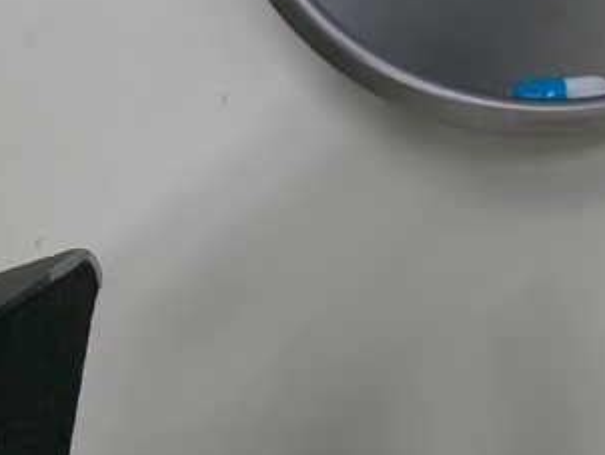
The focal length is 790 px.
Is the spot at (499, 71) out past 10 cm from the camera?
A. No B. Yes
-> B
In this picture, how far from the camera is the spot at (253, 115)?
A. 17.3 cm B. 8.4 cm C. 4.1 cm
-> A
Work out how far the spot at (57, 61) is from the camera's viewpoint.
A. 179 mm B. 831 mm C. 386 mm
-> A
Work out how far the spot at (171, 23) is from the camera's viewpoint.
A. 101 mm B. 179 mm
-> B
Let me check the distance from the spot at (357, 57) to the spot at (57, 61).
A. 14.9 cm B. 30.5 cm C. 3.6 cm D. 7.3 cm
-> D
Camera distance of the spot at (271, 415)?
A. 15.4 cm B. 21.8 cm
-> A
